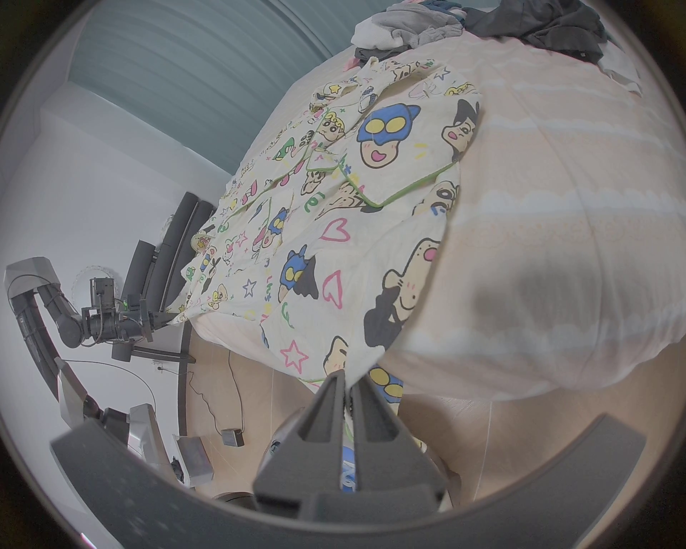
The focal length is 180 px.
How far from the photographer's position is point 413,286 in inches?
3.15

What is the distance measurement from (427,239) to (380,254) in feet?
0.082

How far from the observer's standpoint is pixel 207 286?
11.12 inches

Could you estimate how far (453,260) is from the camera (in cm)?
9.3

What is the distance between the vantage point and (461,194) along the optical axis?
99 millimetres

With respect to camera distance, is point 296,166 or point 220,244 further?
point 220,244

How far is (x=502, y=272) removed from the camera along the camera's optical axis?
0.078 meters

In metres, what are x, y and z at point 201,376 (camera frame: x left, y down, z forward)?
(1.178, 0.848, 1.181)

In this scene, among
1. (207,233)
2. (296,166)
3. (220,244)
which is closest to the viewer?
(296,166)

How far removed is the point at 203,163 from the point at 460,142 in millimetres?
2443

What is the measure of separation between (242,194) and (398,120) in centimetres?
31.5

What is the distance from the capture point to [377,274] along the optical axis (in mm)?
90

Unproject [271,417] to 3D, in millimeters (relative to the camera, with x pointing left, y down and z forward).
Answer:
(319, 635, 664)

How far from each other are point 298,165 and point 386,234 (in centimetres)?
19.0

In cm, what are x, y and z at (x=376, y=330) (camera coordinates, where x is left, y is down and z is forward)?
(-1.5, 2.4, 7.9)

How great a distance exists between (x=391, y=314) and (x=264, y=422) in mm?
981

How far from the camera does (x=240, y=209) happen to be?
286 mm

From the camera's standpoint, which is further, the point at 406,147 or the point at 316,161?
the point at 316,161

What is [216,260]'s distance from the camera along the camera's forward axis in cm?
28.7

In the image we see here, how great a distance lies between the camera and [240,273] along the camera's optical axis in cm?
21.4

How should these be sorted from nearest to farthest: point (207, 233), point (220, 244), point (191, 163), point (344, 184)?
point (344, 184) < point (220, 244) < point (207, 233) < point (191, 163)

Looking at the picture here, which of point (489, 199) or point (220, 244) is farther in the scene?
point (220, 244)

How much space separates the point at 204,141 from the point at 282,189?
2177 mm
